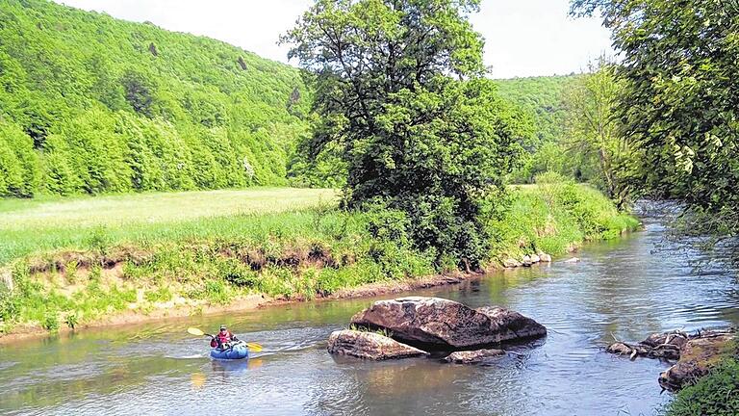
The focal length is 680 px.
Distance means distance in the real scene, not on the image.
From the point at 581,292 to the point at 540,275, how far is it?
215 inches

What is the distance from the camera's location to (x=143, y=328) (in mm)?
23812

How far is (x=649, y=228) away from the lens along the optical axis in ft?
168

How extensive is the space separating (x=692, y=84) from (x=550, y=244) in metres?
31.8

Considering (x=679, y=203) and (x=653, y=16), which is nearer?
(x=653, y=16)

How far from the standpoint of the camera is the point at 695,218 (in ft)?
44.0

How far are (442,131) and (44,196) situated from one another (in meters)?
43.1

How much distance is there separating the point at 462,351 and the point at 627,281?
12.8 m

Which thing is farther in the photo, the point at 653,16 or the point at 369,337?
the point at 369,337

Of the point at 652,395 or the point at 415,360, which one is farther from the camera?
the point at 415,360

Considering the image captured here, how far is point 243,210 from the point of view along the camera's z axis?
41781 millimetres

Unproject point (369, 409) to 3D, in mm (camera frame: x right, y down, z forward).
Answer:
(-10, 4200, 14148)

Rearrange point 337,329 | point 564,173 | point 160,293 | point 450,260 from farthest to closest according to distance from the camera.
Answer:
1. point 564,173
2. point 450,260
3. point 160,293
4. point 337,329

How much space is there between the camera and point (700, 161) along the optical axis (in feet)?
35.3

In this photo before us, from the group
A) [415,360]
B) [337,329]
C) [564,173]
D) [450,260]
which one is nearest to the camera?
[415,360]

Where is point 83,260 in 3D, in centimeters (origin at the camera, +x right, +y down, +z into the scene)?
(-1082, 198, 2567)

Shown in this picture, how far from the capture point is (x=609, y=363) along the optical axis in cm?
1655

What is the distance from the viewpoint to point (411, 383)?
16.0 meters

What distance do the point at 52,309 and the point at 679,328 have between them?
20.6m

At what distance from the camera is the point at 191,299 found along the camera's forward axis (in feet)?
87.7

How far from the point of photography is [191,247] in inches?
1104

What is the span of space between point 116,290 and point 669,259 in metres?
25.3

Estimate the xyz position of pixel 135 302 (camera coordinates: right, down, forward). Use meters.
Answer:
(-8.85, 3.58, 25.66)
